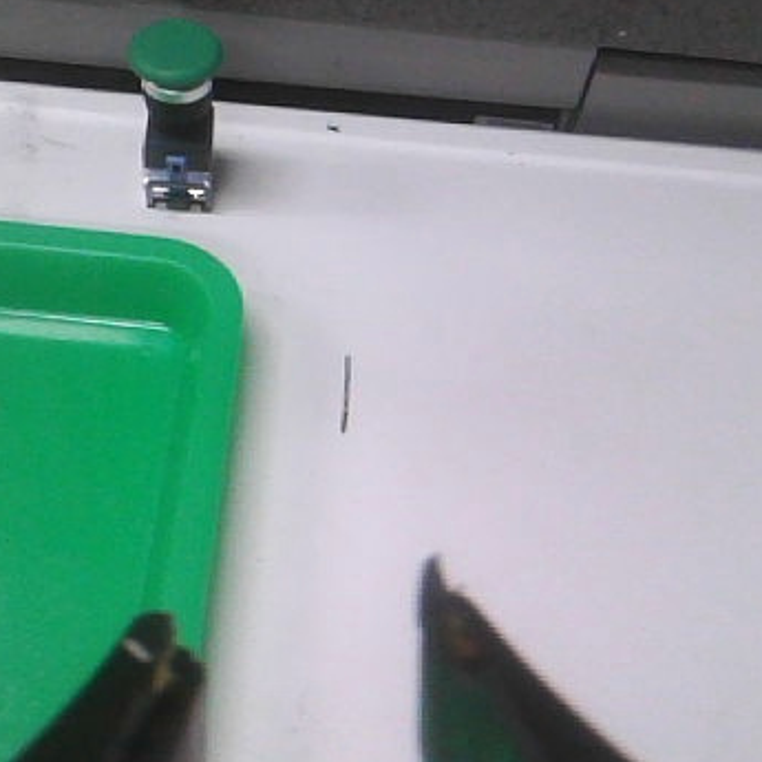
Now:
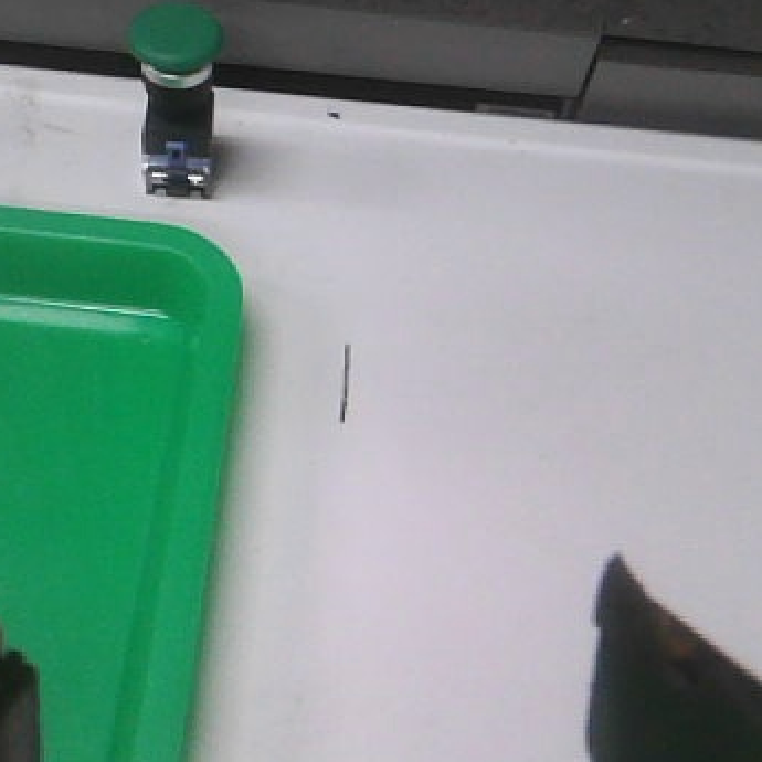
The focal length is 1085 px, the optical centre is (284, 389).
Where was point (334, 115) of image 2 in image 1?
[333, 129]
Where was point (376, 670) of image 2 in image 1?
[379, 680]
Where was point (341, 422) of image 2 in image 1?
[342, 433]
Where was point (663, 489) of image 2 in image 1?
[664, 497]
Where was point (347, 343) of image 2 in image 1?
[348, 354]
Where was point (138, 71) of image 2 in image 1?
[138, 87]
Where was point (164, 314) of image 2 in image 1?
[165, 327]
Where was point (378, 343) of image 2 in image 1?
[379, 354]
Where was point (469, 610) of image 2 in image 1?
hidden
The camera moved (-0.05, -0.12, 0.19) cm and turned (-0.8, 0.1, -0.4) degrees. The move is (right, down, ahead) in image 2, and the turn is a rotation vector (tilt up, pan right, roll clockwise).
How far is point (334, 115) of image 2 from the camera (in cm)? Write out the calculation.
In image 1: (333, 129)
Lens distortion: small
Without the rotation = (333, 129) rotated by (0.8, -0.1, 0.4) degrees = (333, 113)
Disparity in y = 113 - 115 = -2 px, too small to triangulate
Depth ≈ 52.4 cm
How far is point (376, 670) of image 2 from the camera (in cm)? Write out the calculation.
In image 1: (379, 680)
Lens distortion: small
Without the rotation = (379, 680) rotated by (0.8, -0.1, 0.4) degrees = (375, 664)
Disparity in y = 664 - 670 = -6 px, too small to triangulate
Depth ≈ 36.4 cm
